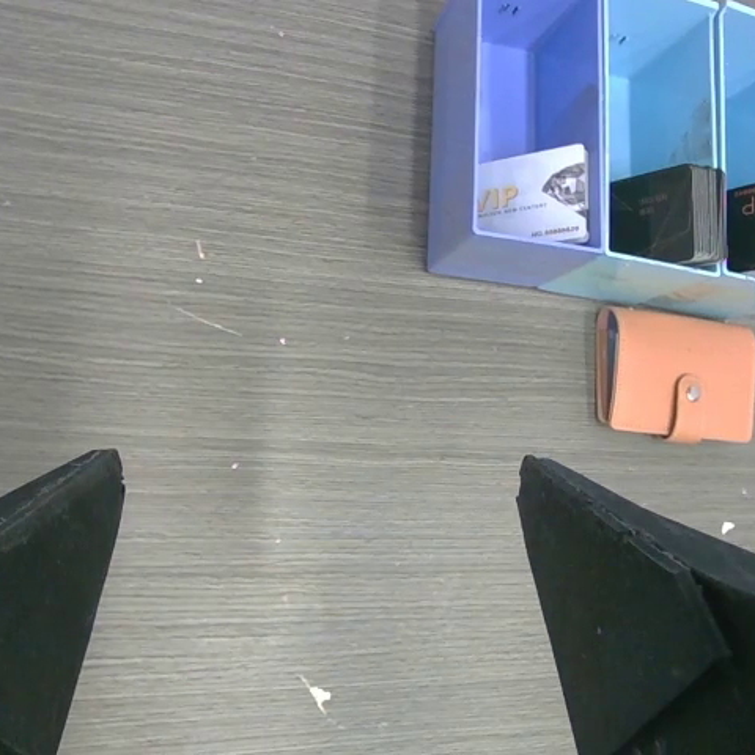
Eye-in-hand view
Which vertical line of a 3x3 composition grid lies closer to the blue bin near (606,74): right or left? right
If the gripper sweeps from the far right of the camera view to the far left, does it pass the wallet after or before passing its current position? before
If this photo were rotated 180 degrees, would the wallet end up right of centre? no
